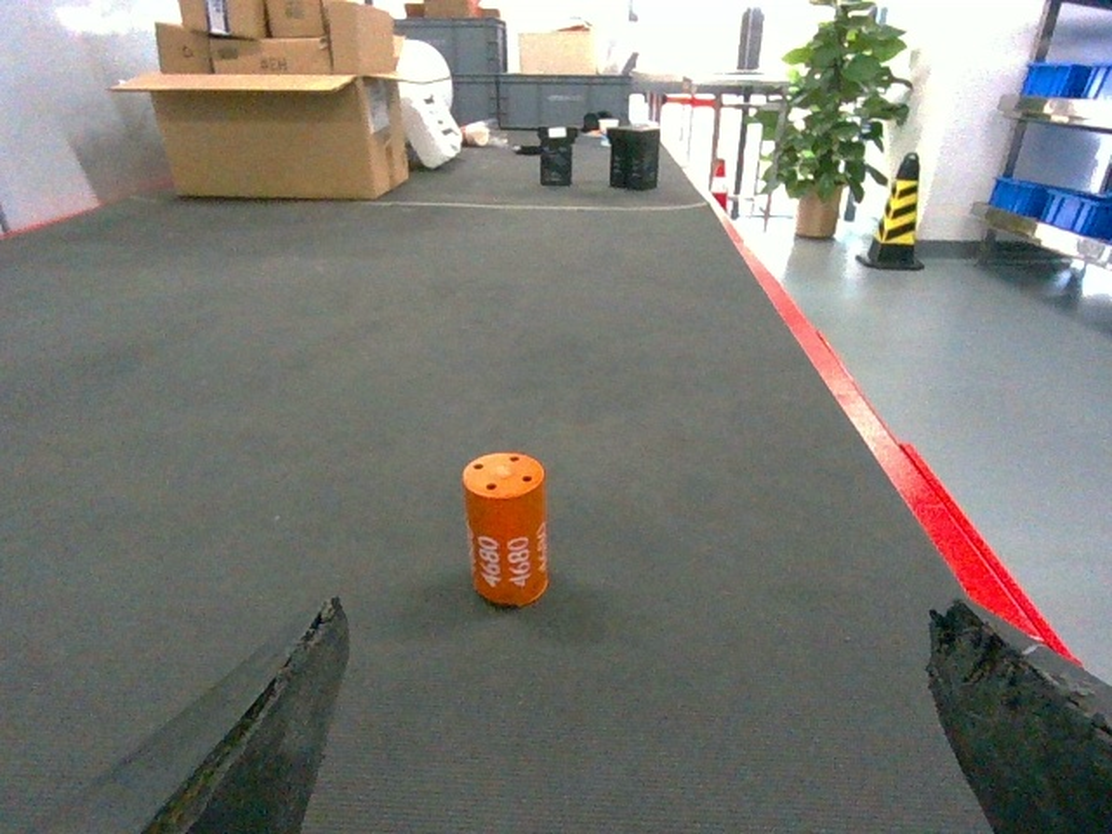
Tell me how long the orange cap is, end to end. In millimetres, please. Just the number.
88
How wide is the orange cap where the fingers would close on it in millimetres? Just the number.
42
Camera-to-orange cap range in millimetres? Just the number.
367
